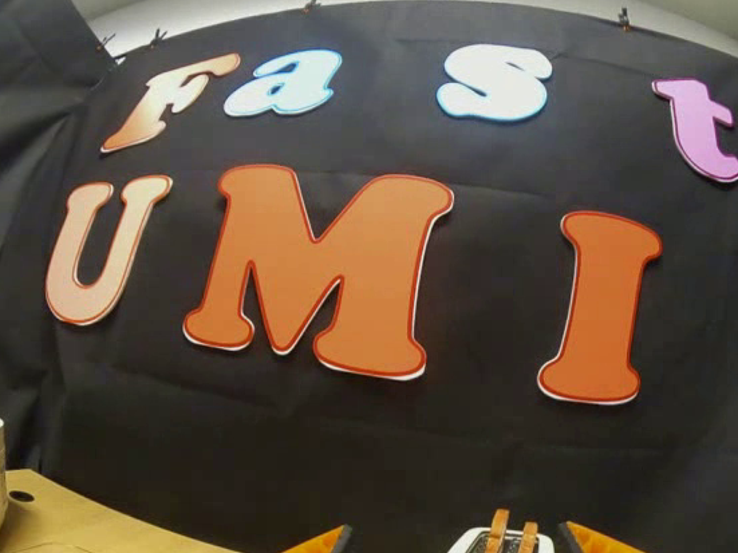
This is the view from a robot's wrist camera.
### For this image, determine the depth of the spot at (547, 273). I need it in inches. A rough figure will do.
23

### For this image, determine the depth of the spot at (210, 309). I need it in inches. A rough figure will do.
25

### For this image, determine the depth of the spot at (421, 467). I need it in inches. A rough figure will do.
22

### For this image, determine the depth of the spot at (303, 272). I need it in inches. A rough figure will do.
25

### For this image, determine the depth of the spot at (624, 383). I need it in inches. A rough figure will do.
21

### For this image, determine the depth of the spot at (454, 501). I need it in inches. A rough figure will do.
21

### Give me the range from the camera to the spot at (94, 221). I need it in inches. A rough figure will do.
28

